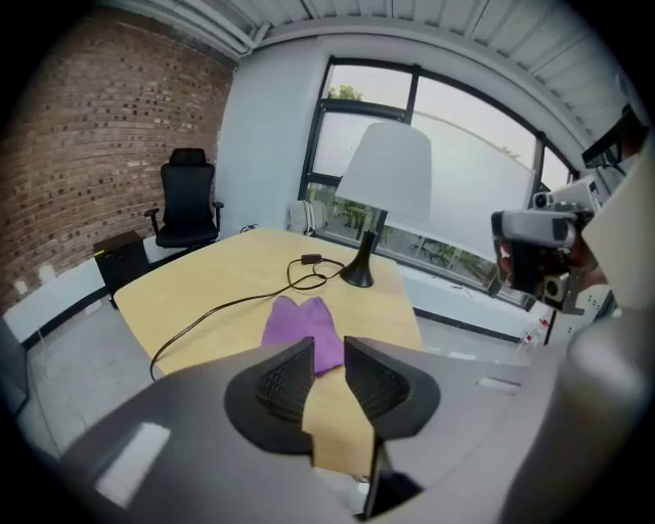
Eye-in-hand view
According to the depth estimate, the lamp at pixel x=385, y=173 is 0.23 metres from the camera.
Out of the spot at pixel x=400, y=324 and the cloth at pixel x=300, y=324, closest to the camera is the cloth at pixel x=300, y=324.
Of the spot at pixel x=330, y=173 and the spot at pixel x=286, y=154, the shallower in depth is the spot at pixel x=286, y=154.
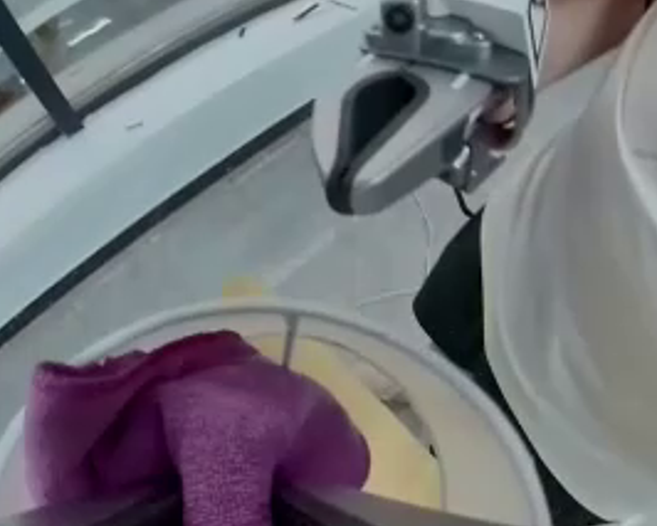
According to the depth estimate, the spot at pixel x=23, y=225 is 0.88 metres from the camera.
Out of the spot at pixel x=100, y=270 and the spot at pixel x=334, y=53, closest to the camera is the spot at pixel x=100, y=270.
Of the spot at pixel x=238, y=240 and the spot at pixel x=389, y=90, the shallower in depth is the spot at pixel x=389, y=90.
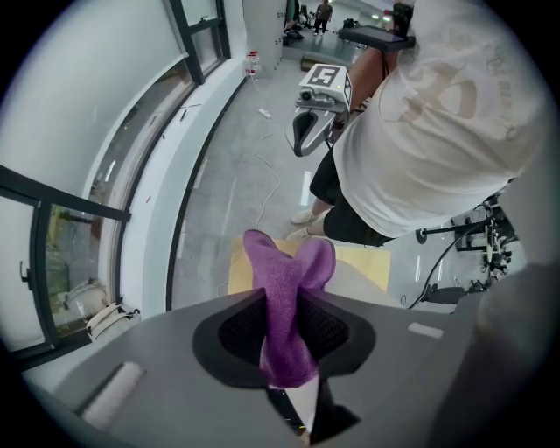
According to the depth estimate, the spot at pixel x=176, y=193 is 0.94 metres from the camera.
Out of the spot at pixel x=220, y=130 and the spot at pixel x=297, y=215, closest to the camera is the spot at pixel x=297, y=215.
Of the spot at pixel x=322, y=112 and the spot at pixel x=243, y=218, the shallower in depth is the spot at pixel x=322, y=112.
